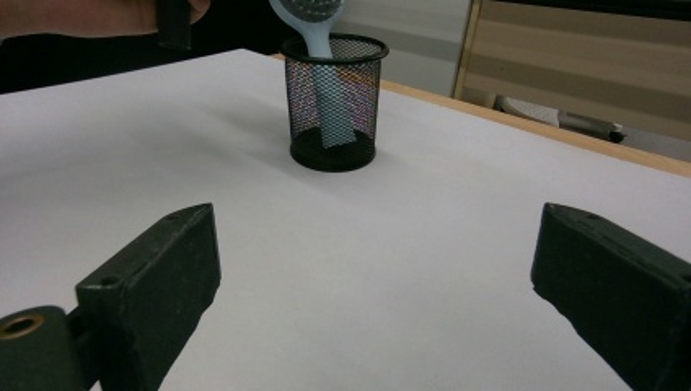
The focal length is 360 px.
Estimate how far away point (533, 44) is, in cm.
125.0
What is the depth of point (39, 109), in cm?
40.0
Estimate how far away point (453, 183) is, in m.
0.306
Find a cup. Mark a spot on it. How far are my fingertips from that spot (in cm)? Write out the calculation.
Where the fingertips would meet: pixel (372, 215), depth ≈ 11.2 cm
Cup: pixel (331, 85), depth ≈ 27.0 cm
Ahead = object depth - fingertip depth = 27.0 - 11.2 = 15.8 cm
Right of the fingertips ≈ -1.9 cm
Down from the fingertips ≈ -9.0 cm
Distance = sqrt(ahead^2 + right^2 + down^2) = sqrt(15.8^2 + (-1.9)^2 + (-9.0)^2) = 18.3 cm
